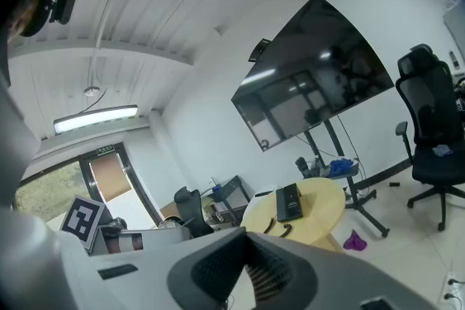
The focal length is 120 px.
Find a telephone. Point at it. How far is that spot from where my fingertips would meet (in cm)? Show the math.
Where the fingertips would meet: at (238, 223), depth: about 10.7 cm
Telephone: at (289, 200), depth: about 54.1 cm
Forward = object depth - fingertip depth = 54.1 - 10.7 = 43.4 cm
Right of the fingertips: about 20.8 cm
Down from the fingertips: about 10.8 cm
Total distance = sqrt(forward^2 + right^2 + down^2) = sqrt(43.4^2 + 20.8^2 + 10.8^2) = 49.3 cm
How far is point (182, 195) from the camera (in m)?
1.42
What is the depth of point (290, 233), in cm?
42.1
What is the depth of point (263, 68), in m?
0.81
